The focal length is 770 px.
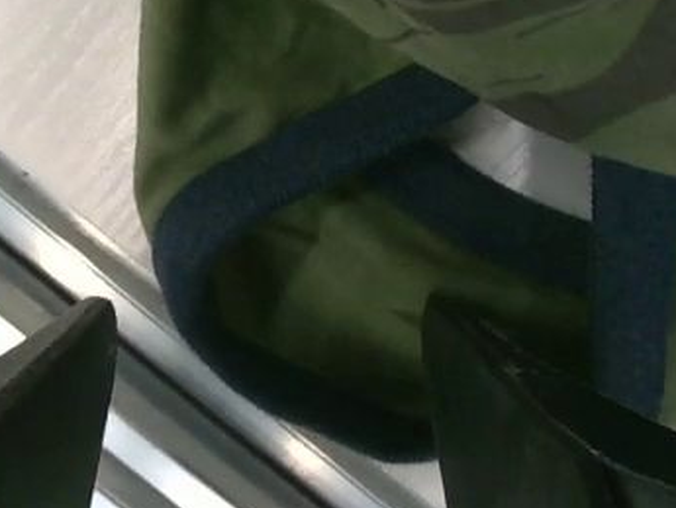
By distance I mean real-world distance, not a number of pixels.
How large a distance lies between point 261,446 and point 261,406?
22 mm

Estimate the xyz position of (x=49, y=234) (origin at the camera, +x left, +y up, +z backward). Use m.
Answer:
(0.061, 0.004, -0.158)

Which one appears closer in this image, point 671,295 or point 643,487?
point 643,487

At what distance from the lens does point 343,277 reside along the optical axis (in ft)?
0.497

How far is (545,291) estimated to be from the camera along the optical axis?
0.149 metres

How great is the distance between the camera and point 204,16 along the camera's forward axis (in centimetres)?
13.0

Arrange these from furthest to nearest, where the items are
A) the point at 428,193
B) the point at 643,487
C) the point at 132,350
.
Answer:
1. the point at 132,350
2. the point at 428,193
3. the point at 643,487

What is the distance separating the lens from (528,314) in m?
0.149

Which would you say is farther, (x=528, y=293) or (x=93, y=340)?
(x=528, y=293)

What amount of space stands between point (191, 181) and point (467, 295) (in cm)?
5.7

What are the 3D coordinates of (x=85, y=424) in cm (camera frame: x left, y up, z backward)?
(4.2, -2.8, -12.5)

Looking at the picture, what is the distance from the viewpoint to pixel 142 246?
158mm

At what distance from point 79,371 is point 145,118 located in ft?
0.156

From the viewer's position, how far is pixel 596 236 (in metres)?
0.127

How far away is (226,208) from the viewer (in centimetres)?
13.3

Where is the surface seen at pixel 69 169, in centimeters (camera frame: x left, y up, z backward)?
(5.5, 1.7, -15.4)

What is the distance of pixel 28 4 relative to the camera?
14.4cm

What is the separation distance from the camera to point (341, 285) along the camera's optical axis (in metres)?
0.152

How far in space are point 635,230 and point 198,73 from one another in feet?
0.257

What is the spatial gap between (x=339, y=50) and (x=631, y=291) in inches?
2.48

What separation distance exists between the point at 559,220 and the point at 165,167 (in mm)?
74

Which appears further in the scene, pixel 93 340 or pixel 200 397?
pixel 200 397

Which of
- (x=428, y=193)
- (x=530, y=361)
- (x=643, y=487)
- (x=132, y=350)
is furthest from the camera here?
(x=132, y=350)
